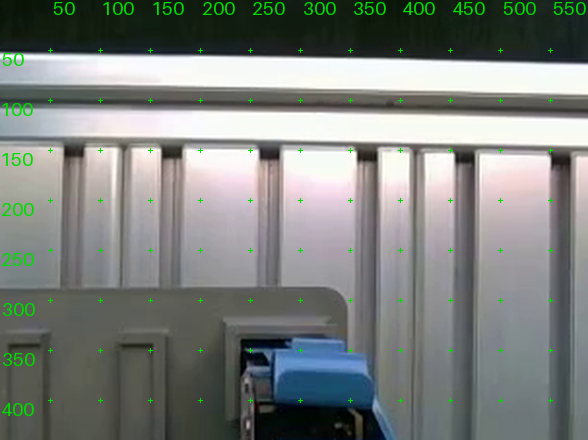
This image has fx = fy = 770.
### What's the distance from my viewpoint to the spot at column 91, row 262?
Looks like 11.9 in.

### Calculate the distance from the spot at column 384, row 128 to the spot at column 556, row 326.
4.2 in

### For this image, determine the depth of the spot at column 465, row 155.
12.7 in.

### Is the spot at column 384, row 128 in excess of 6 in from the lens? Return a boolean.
True

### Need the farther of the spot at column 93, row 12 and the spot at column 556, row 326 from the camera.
It's the spot at column 93, row 12.

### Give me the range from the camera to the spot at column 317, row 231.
The spot at column 317, row 231 sits about 12.3 in away.

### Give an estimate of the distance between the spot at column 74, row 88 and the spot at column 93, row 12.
My estimate is 35.5 in.

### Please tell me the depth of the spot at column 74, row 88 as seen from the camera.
Approximately 12.2 in.

